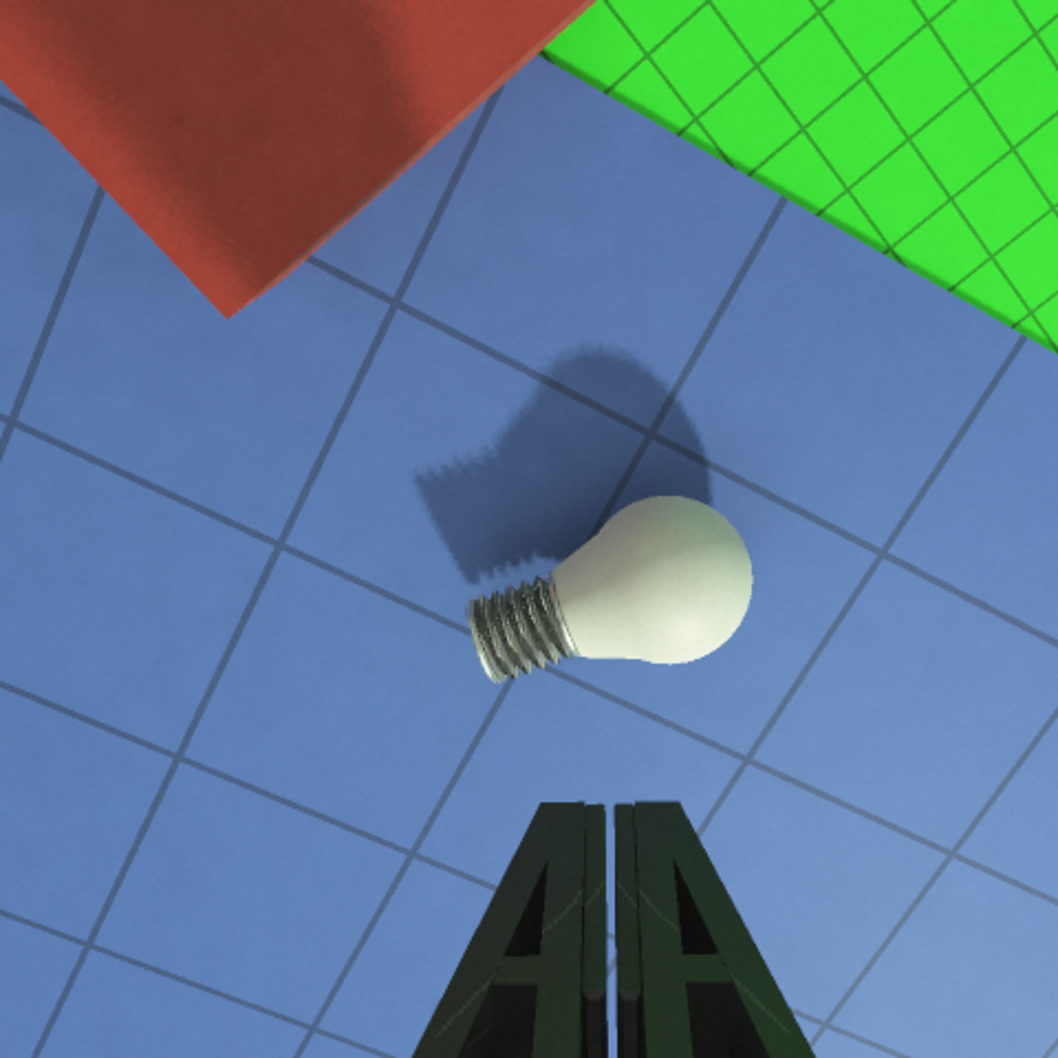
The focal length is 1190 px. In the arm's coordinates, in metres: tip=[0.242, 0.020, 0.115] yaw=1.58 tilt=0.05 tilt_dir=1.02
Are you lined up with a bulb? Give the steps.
Bulb: at (624, 594)
Where the gripper would land: (593, 649)
Error right in the image: about 0.004 m
Error up in the image: about 0.008 m
Image right, in the arm's axes = (cos(yaw), sin(yaw)) = (cos(1.58), sin(1.58)) = (-0.009, 1.000)
Image up, in the arm's axes = (-sin(yaw), cos(yaw)) = (-1.000, -0.009)
Move = error right * image right + error up * image up = 0.004 * (-0.009, 1.000) + 0.008 * (-1.000, -0.009) = (-0.008, 0.004) m
Goal = tip + move = (0.242, 0.020) + (-0.008, 0.004) = (0.234, 0.024) m
Distance to move = sqrt((-0.008)^2 + 0.004^2) = 0.009 m
Lined up (within 0.02 m)? 0.009 < 0.02, so yes
